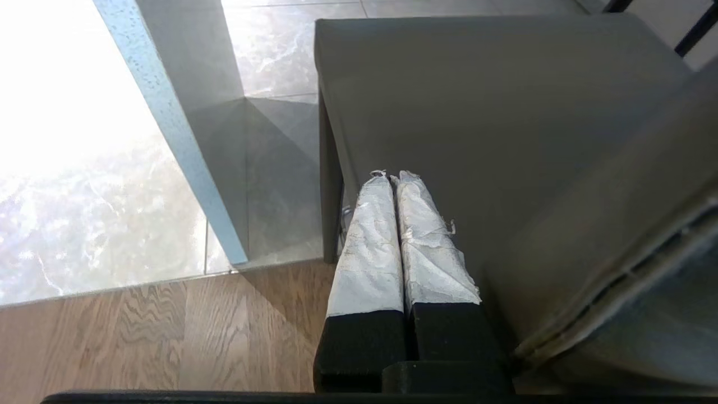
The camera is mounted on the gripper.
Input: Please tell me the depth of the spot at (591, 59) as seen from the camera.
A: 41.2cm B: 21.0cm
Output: A
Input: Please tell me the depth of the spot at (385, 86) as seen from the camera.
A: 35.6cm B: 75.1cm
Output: A
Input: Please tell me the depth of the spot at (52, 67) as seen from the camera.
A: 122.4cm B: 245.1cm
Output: A
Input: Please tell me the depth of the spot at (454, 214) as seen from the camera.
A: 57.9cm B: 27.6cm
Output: B
